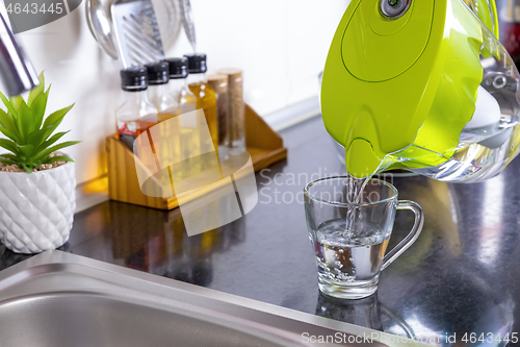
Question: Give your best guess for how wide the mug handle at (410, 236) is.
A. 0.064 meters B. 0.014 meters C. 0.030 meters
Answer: C.

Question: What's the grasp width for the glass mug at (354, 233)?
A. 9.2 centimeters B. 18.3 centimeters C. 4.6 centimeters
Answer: A.

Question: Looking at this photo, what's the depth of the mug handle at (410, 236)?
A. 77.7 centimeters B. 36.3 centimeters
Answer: A.

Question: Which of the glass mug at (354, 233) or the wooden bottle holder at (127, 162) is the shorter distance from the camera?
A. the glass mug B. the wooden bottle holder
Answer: A.

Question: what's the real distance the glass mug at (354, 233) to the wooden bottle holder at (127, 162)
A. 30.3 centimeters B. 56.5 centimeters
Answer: A.

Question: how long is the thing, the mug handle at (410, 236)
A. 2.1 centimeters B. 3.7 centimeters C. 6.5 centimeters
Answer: C.

